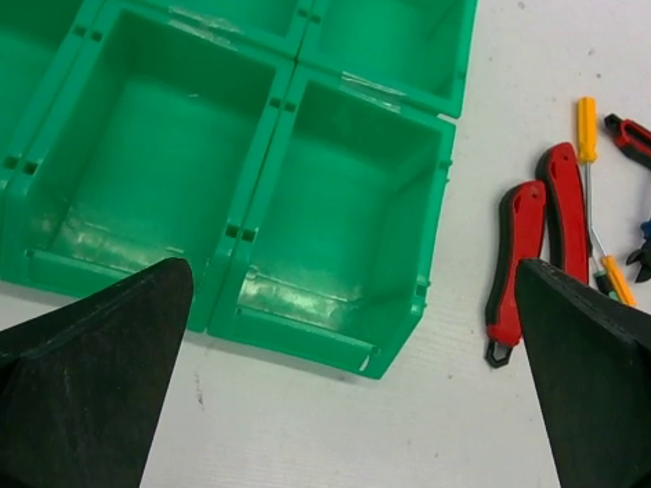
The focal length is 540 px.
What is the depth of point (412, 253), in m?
0.356
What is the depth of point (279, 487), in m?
0.352
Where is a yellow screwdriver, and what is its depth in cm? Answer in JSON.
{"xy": [588, 104], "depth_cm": 51.8}
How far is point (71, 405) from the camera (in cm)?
9.1
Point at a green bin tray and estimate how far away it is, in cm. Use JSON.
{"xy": [4, 36], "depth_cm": 36.2}
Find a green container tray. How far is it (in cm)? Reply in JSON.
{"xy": [328, 281], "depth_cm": 39.7}
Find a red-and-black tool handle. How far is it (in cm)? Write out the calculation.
Location: (521, 209)
Endpoints: (502, 365), (526, 183)
Size in the image = sqrt((526 - 502)**2 + (365 - 183)**2) = 184 px
True size ~ 15.1 cm
Distance from the camera = focal length * true size / size in the image = 540 * 15.1 / 184 = 44.3 cm
